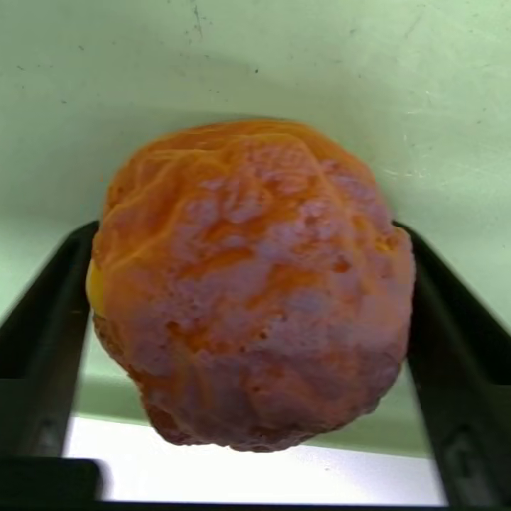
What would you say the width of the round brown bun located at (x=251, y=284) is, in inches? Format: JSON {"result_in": 2.3}
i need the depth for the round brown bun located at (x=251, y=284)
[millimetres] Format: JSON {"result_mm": 72}
